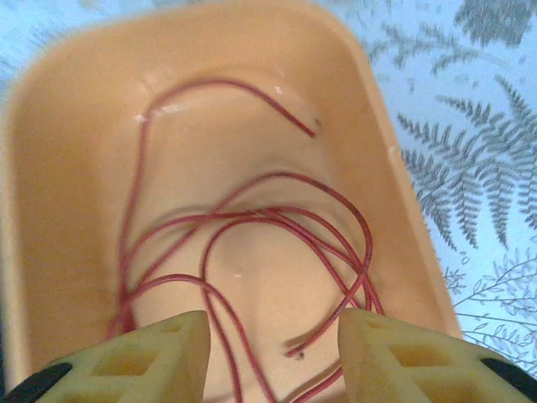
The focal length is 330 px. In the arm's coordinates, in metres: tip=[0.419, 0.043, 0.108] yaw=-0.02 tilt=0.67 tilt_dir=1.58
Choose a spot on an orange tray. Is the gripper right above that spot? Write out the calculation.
Orange tray: at (67, 167)
Spot straight below the gripper: (276, 303)
Gap right in the image ≈ -0.105 m
Gap up in the image ≈ 0.069 m
Image right, in the arm's axes = (cos(yaw), sin(yaw)) = (cos(-0.02), sin(-0.02)) = (1.000, -0.020)
Image up, in the arm's axes = (-sin(yaw), cos(yaw)) = (0.020, 1.000)
Move = gap right × image right + gap up × image up = -0.105 × (1.000, -0.020) + 0.069 × (0.020, 1.000) = (-0.104, 0.071) m
Target = tip + move = (0.419, 0.043) + (-0.104, 0.071) = (0.315, 0.114) m
Distance to move = √((-0.104)² + 0.071²) = 0.126 m
Lined up (within 0.02 m)? 0.126 ≥ 0.02, so no
